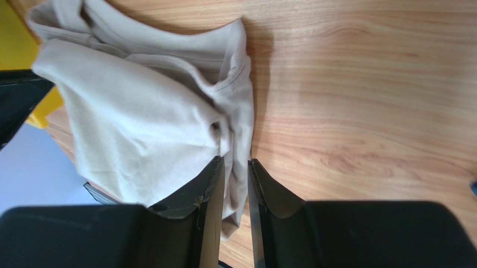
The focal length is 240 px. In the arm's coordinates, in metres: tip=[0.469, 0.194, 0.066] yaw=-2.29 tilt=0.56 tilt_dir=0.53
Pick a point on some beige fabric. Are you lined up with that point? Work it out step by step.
Beige fabric: pixel (154, 86)
Where the gripper would land: (269, 118)
Gap right in the picture ≈ -0.075 m
Gap up in the picture ≈ 0.025 m
Picture right, in the arm's axes = (cos(yaw), sin(yaw)) = (cos(-2.29), sin(-2.29)) = (-0.659, -0.752)
Picture up, in the arm's axes = (-sin(yaw), cos(yaw)) = (0.752, -0.659)
Move = gap right · picture right + gap up · picture up = -0.075 · (-0.659, -0.752) + 0.025 · (0.752, -0.659) = (0.068, 0.040) m
New position = tip + move = (0.469, 0.194) + (0.068, 0.040) = (0.537, 0.234) m
Length of the move = √(0.068² + 0.040²) = 0.079 m
Lined up (within 0.02 m)? 0.079 ≥ 0.02, so no
